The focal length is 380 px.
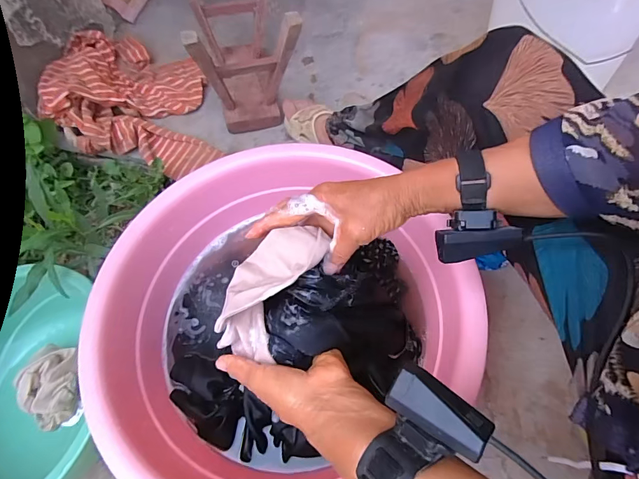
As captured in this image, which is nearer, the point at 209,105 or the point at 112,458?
the point at 112,458

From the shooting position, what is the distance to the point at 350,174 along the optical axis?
57.4 centimetres

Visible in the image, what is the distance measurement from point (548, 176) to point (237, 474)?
46.2cm

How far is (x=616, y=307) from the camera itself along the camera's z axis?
0.333 meters

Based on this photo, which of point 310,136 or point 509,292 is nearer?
point 509,292

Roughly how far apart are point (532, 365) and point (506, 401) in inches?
2.73

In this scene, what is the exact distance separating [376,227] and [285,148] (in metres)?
0.284

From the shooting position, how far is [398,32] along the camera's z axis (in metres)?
0.958

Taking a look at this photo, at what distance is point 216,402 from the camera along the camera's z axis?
522mm

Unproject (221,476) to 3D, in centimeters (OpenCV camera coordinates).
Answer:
(-11.3, 27.3, 43.8)

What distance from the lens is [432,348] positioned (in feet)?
1.675

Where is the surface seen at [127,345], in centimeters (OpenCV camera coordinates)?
(-25.2, 13.9, 49.9)

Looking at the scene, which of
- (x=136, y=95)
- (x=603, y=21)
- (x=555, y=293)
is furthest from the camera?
(x=136, y=95)

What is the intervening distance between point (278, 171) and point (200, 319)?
0.847 ft

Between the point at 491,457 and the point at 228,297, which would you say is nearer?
the point at 228,297

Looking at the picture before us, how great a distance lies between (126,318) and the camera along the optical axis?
0.514 metres

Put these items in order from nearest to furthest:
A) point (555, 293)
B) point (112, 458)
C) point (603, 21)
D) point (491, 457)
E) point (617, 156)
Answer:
point (617, 156), point (555, 293), point (112, 458), point (491, 457), point (603, 21)

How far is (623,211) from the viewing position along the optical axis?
29.4cm

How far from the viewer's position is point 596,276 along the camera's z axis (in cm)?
34.1

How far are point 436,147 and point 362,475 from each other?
0.364 metres

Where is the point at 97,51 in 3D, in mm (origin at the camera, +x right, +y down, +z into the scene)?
(-490, -414, 838)

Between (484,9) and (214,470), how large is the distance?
3.722ft

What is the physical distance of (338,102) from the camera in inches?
34.56
